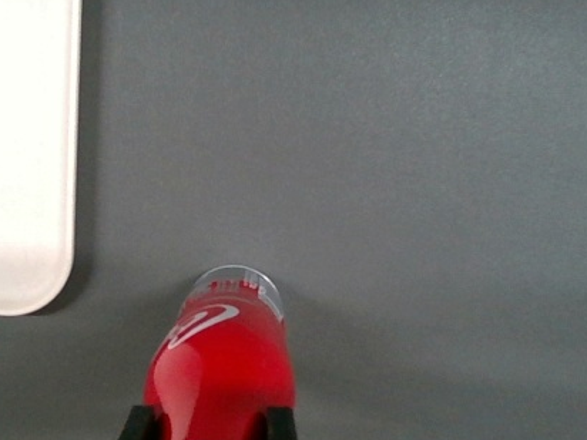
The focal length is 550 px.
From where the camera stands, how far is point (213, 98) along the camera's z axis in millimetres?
272

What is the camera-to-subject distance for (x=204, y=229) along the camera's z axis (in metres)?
0.278

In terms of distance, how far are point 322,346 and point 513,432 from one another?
0.386 ft

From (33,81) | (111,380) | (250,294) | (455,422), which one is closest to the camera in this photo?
(250,294)

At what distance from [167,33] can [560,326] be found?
254mm

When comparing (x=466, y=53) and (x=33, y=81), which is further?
(x=466, y=53)

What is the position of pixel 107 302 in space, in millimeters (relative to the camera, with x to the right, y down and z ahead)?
(-97, 43, 277)

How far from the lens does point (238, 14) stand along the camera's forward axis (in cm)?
26.9

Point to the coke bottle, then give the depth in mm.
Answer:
(220,369), 150 mm

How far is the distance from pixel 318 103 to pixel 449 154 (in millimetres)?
71

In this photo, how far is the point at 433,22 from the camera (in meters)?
0.279

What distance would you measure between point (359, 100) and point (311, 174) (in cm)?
4.3

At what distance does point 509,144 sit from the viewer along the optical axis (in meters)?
0.290

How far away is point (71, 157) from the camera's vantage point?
0.266 metres

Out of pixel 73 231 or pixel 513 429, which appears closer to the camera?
pixel 73 231

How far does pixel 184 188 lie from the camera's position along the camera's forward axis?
0.275 meters

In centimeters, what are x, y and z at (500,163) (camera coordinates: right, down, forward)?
(10.4, -2.8, 29.1)

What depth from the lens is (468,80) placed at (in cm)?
28.4
